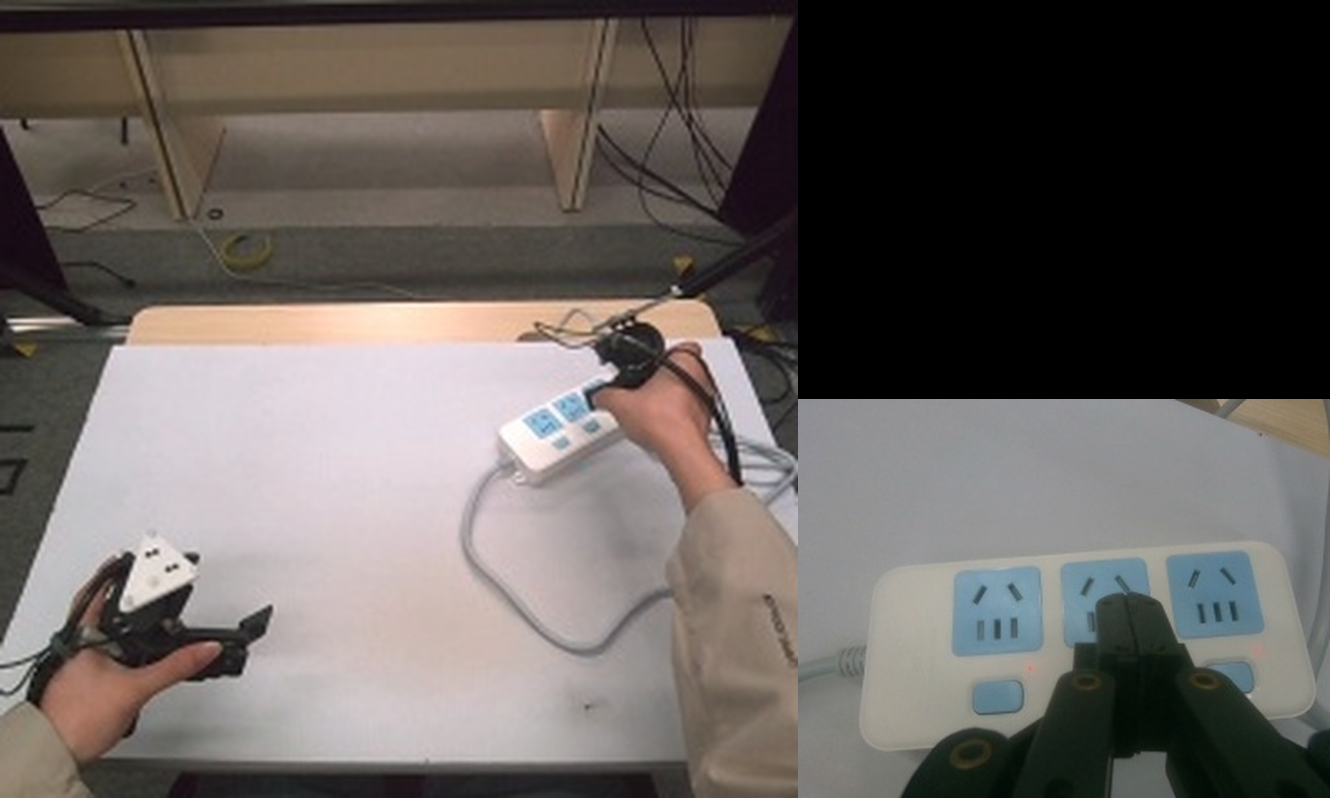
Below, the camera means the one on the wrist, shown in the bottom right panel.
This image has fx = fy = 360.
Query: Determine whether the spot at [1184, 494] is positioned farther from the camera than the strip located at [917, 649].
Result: yes
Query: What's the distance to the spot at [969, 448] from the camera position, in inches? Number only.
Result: 8.0
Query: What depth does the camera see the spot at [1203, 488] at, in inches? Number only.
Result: 7.3
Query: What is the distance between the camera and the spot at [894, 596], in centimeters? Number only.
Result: 14.7
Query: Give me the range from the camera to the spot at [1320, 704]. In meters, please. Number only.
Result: 0.141
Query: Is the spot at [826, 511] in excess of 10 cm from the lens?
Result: yes
